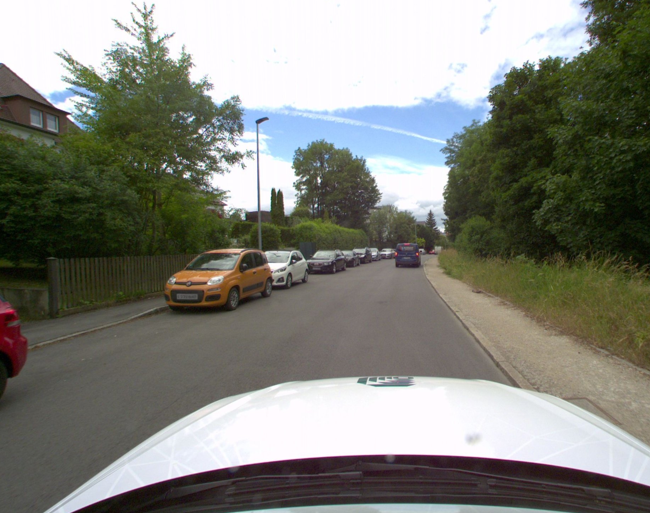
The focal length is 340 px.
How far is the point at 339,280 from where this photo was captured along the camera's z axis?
1607 centimetres

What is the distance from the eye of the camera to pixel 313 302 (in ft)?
32.2

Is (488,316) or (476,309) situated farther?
(476,309)

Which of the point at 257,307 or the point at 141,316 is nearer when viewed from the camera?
the point at 141,316

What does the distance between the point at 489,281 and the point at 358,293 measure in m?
4.24

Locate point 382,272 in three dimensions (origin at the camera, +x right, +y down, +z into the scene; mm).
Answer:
(3714, 1003, 21077)

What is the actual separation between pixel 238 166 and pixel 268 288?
19.7ft

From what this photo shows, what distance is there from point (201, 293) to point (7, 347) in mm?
4155

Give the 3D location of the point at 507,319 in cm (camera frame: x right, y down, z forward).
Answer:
(352, 120, 616)

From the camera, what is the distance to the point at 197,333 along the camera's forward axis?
264 inches

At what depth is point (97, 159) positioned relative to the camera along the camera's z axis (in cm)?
1132

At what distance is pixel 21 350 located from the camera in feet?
13.7

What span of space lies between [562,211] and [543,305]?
6.54m

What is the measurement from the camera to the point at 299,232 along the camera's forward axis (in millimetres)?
29491

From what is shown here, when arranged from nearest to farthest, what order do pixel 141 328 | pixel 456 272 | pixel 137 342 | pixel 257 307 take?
pixel 137 342, pixel 141 328, pixel 257 307, pixel 456 272

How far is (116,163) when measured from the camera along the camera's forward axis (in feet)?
36.1

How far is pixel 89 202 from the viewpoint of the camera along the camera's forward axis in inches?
424

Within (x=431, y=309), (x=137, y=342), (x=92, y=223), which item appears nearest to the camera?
(x=137, y=342)

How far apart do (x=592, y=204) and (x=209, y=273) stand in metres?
10.3

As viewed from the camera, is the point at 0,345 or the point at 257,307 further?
the point at 257,307

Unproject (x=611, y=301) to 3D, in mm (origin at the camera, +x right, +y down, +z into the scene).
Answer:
(4346, 693, 4591)

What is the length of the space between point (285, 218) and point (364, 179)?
15538 mm

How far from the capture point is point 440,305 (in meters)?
8.72
